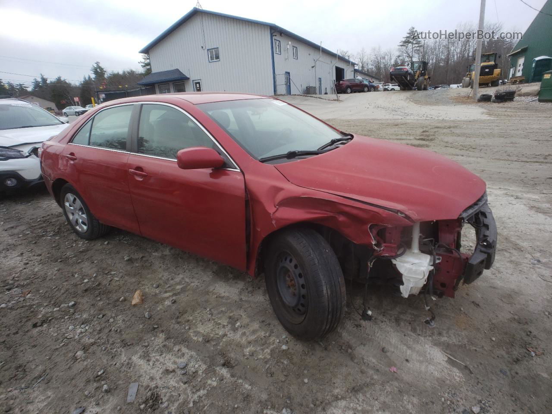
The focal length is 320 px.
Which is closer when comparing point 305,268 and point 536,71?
point 305,268

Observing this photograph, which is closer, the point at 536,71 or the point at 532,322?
the point at 532,322

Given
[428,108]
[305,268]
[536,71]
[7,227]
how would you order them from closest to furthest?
1. [305,268]
2. [7,227]
3. [428,108]
4. [536,71]

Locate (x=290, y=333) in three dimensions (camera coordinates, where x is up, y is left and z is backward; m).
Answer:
(-0.88, -0.10, -2.26)

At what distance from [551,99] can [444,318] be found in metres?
17.8

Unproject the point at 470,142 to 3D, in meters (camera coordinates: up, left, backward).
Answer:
(1.68, -5.09, -8.45)

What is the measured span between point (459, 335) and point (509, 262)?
126cm

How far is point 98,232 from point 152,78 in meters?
29.7

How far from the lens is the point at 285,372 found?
2.02 m

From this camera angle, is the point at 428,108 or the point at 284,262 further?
the point at 428,108

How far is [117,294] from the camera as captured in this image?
2.92m

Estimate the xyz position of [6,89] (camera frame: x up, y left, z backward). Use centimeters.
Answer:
(2397, 5494, -6600)

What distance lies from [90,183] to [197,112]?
1619 millimetres

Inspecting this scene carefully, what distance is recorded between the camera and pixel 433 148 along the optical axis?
7945 mm

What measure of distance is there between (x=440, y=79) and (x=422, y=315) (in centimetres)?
7139

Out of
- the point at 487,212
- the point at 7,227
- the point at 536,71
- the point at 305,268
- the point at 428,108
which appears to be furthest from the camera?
the point at 536,71

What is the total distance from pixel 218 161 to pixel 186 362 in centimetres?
137

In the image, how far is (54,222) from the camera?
4.67 meters

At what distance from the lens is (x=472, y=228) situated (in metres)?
3.69

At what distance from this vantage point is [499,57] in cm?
2784

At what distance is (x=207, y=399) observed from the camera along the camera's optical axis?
1.88 meters

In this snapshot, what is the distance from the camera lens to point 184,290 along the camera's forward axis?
114 inches

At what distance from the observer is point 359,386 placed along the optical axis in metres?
1.90
